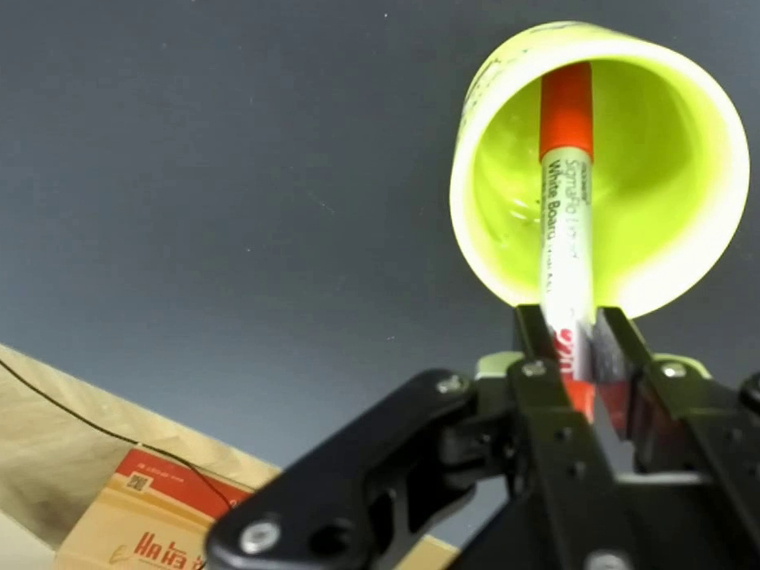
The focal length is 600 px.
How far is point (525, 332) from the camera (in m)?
0.150
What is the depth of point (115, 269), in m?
0.296
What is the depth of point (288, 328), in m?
0.310
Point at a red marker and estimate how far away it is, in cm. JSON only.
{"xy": [567, 219], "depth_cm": 18.2}
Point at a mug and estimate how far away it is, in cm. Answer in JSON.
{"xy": [727, 188], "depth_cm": 17.5}
